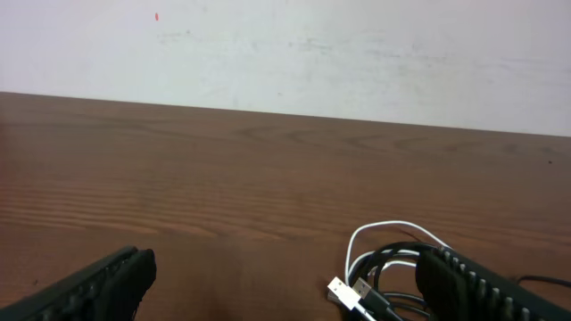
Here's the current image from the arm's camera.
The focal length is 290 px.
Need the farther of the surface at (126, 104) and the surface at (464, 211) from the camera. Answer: The surface at (126, 104).
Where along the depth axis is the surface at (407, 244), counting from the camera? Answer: 0.307m.
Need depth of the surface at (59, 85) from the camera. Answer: 0.544m.
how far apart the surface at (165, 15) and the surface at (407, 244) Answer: 0.506m.
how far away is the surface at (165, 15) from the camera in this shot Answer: 0.486m.
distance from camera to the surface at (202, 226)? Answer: 0.321m.
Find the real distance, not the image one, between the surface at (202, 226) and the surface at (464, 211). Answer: 0.342m.
